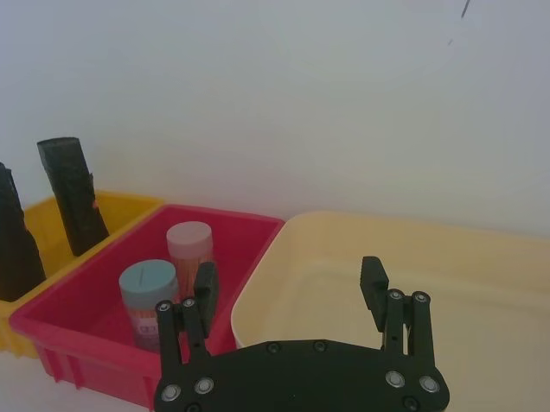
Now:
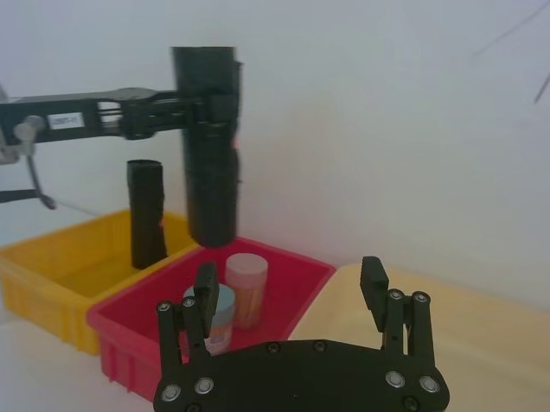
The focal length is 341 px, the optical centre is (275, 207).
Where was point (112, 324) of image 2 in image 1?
[42, 325]
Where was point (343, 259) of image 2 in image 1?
[290, 209]
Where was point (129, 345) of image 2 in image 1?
[62, 345]
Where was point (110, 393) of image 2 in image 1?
[59, 394]
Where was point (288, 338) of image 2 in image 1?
[237, 300]
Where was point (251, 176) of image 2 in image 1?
[183, 139]
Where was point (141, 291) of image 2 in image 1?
[75, 282]
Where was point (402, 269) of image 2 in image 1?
[351, 210]
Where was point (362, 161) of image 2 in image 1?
[295, 105]
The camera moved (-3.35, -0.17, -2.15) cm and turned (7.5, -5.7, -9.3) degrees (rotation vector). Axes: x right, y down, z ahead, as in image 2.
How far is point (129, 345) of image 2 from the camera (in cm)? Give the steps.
Match in image 1: (62, 345)
Lens distortion: small
Corrected for the turn = (62, 345) rotated by (-7.5, 5.7, 9.3) degrees = (74, 355)
Shift in x = 74 - 129 = -55 px
Pixels from centre = 74 - 275 = -201 px
Depth = (focal length · move right - pixels from centre · move ahead) / shift = (341 · (-3.35) - (-201) · (-2.15)) / (-55) = (-1142.35 - 432.15) / (-55) = -1574.5 / (-55) = 28.6 cm
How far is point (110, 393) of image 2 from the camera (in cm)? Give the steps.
Match in image 1: (59, 394)
Lens distortion: small
Corrected for the turn = (59, 394) rotated by (-7.5, 5.7, 9.3) degrees = (59, 406)
Shift in x = 59 - 110 = -51 px
Pixels from centre = 59 - 275 = -216 px
Depth = (focal length · move right - pixels from centre · move ahead) / shift = (341 · (-3.35) - (-216) · (-2.15)) / (-51) = (-1142.35 - 464.4) / (-51) = -1606.75 / (-51) = 31.5 cm
